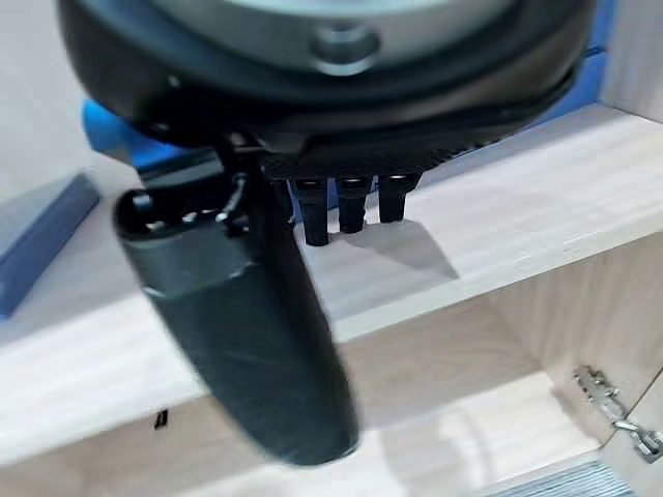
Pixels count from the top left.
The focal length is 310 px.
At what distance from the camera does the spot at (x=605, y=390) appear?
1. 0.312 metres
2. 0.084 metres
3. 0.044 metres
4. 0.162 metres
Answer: 1
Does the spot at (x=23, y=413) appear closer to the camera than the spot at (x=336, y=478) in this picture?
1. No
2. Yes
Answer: 2
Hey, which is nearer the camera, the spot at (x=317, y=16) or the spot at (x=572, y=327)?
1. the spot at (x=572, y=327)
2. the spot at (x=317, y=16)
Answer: 2
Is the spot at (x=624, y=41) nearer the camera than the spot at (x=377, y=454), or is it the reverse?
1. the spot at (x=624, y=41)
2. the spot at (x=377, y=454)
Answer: 1
